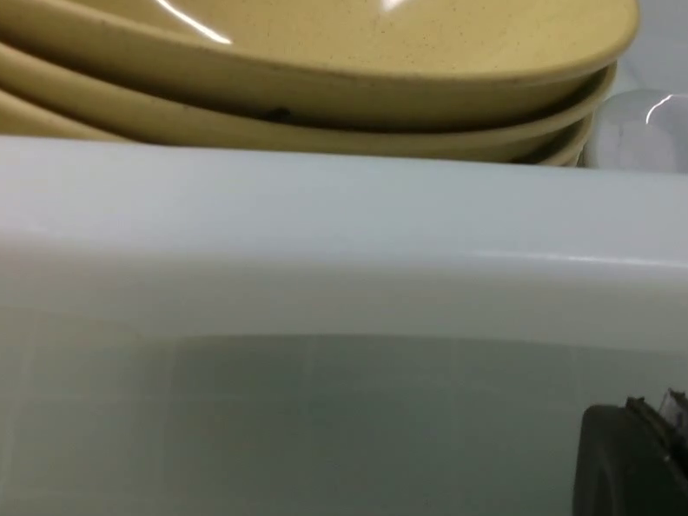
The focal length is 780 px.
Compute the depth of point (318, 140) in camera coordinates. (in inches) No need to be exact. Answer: Maybe 6 inches.
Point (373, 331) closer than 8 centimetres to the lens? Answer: No.
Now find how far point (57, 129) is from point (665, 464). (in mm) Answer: Straight line: 121 millimetres.
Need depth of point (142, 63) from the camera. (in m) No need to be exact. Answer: That's 0.15 metres.
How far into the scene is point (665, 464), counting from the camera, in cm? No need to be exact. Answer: Roughly 10 centimetres from the viewpoint.
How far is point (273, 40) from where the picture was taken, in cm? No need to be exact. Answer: Point (273, 40) sits about 31 centimetres away.
